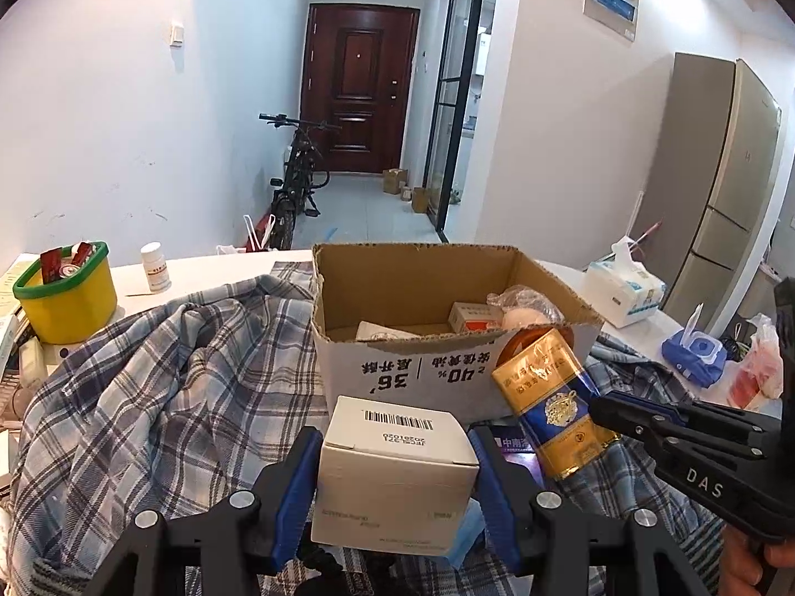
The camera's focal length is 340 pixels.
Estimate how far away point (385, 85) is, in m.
2.972
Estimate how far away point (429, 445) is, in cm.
10.8
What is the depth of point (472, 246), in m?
0.301
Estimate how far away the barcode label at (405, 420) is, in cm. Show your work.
Physical size ~ 2.5 cm
Opposite edges: (364, 414), (432, 425)
Size in pixels = sqrt((432 - 364)**2 + (425 - 414)**2) = 69 px
Distance = focal length * physical size / size in pixels = 340 * 2.5 / 69 = 12.3 cm
